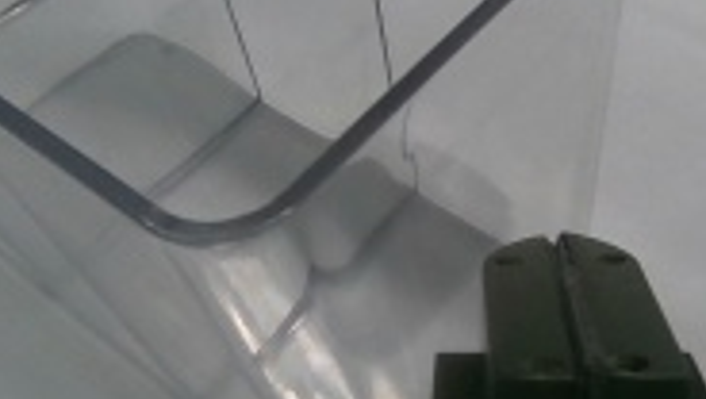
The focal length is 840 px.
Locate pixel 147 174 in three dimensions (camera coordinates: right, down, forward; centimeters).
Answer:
(-4.2, -0.5, 18.4)

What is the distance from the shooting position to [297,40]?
206 millimetres

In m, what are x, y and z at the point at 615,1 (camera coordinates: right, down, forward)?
(0.063, -0.047, 0.196)

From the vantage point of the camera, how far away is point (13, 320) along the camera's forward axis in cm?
16.7

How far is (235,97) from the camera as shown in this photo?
0.643ft

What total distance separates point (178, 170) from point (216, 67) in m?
0.032

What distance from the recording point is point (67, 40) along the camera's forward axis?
0.715ft

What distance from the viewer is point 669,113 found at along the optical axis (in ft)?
0.566

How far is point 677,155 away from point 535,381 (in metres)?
0.105

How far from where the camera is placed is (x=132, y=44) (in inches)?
8.40

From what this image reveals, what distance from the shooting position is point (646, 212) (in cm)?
15.7

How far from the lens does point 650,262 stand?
15.0 centimetres

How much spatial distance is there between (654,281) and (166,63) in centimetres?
12.4

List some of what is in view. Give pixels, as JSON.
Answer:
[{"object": "clear box", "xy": [243, 90]}]

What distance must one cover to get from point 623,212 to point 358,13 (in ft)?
0.283
